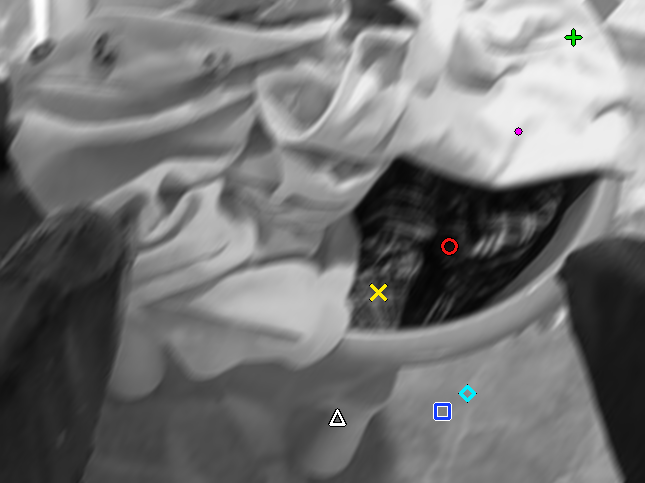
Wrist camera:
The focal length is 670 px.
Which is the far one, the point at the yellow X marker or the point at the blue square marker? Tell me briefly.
The point at the blue square marker is further.

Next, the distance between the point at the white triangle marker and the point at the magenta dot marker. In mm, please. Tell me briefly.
Roughly 433 mm.

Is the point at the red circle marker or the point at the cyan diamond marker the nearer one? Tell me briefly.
The point at the red circle marker is nearer the lens.

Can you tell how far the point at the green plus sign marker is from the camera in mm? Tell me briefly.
It's 416 mm away.

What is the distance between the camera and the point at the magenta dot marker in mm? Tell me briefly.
About 373 mm.

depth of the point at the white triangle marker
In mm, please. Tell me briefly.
Roughly 716 mm.

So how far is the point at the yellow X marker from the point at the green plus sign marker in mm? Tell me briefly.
approx 208 mm

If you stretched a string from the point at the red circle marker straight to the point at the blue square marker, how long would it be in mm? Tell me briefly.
Roughly 621 mm.

